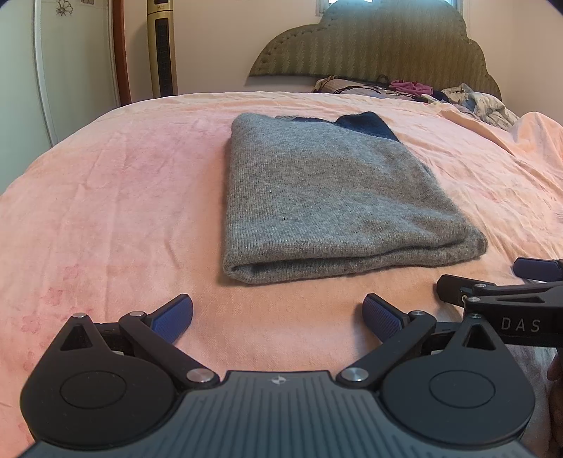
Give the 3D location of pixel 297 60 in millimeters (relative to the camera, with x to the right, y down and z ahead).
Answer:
(93, -925, 1177)

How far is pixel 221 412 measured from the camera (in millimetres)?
48

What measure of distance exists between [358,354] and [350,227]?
8.6cm

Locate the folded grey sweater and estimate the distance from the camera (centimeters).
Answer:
(323,197), 20.0 centimeters

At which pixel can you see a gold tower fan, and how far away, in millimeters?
(162,49), 877 millimeters

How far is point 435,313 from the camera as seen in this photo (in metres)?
0.154

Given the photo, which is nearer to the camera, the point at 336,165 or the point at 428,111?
the point at 336,165

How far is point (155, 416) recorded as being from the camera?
0.141 feet

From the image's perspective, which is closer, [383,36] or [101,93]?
[101,93]

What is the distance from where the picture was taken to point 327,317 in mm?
153

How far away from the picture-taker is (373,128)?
1.025 feet

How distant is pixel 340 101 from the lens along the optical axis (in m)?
0.608

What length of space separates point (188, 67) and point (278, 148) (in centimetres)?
128.4

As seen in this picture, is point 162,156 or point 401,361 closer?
point 401,361

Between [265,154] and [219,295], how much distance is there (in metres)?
0.130

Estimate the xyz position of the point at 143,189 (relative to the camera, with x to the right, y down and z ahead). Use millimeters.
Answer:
(-141, -48, 245)

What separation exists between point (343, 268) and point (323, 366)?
2.64 inches

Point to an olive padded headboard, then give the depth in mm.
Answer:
[383, 42], 1120 mm

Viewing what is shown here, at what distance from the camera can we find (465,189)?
0.286m

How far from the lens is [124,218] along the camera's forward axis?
0.208m
